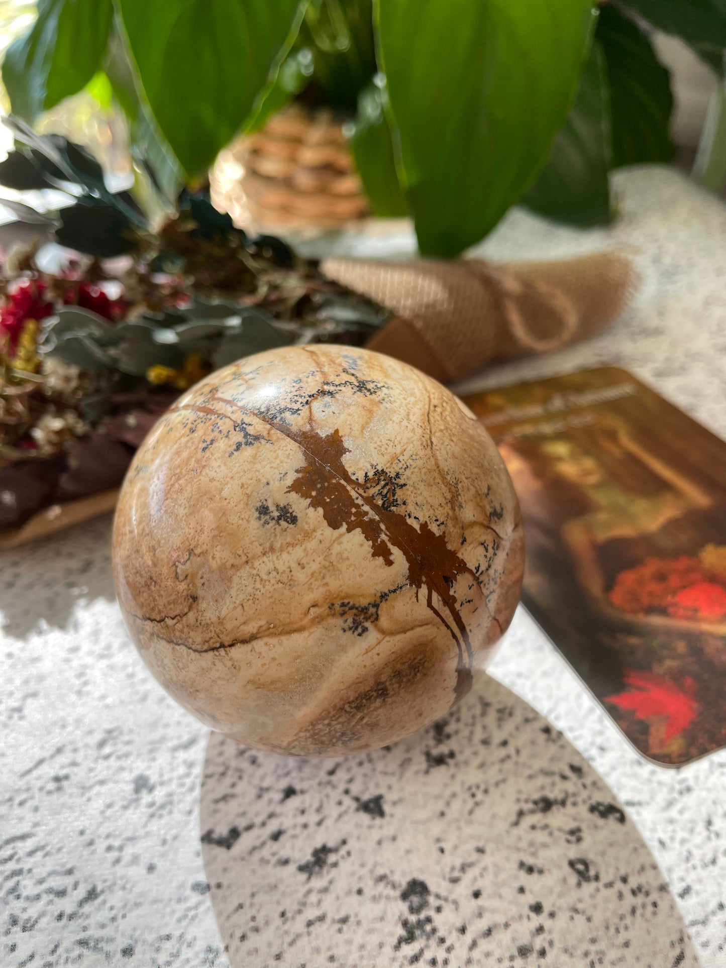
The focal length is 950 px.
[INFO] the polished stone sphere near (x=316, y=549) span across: 73 mm.
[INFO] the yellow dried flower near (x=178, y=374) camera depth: 250 mm.
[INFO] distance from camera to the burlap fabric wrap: 292 mm.
